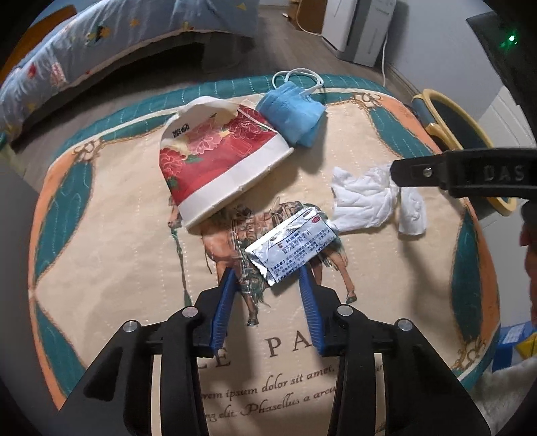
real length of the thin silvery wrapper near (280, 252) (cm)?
5.5 centimeters, roughly.

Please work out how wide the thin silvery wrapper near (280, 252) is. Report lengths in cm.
Approximately 2.9 centimeters.

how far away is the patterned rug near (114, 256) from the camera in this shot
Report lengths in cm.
The camera is 12.2 centimeters from the patterned rug near (114, 256).

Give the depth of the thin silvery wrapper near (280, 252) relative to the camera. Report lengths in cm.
Maybe 12.3 centimeters.

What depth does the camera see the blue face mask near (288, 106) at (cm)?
Depth: 13.5 centimeters.

